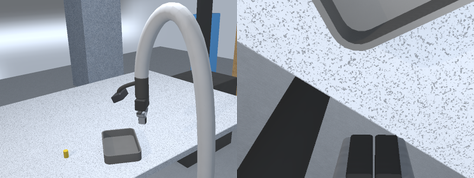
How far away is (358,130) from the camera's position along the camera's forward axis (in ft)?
4.289

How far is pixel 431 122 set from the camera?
0.270 meters

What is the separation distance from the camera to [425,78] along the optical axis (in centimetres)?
24.9

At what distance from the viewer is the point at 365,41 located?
20.5 centimetres

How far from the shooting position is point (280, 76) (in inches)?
47.66

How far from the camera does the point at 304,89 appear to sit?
564 millimetres

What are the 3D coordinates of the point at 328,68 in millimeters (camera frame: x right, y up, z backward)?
(-24, 18, -252)

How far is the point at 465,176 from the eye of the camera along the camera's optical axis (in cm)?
29.7

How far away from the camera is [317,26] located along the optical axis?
0.236 m

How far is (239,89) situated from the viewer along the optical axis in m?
1.253
